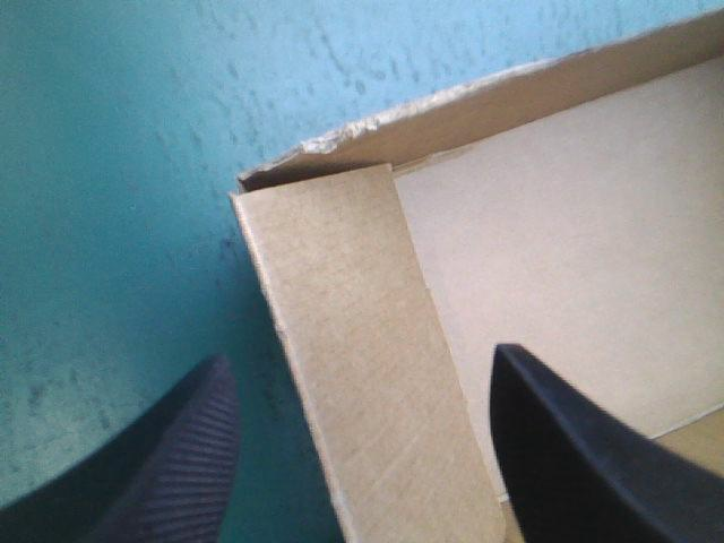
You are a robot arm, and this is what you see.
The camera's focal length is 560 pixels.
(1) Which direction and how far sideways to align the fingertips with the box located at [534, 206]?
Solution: 8.9 cm to the right
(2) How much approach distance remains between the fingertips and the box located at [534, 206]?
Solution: 17.0 cm
